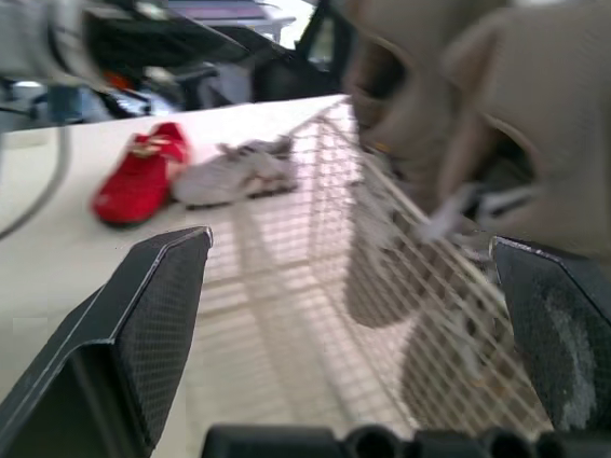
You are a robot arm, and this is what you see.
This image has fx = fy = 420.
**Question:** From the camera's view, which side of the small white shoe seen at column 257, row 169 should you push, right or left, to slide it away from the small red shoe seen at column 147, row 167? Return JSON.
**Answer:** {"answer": "left"}

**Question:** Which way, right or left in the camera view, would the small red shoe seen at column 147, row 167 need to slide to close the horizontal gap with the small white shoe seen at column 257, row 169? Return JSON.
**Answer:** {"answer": "right"}

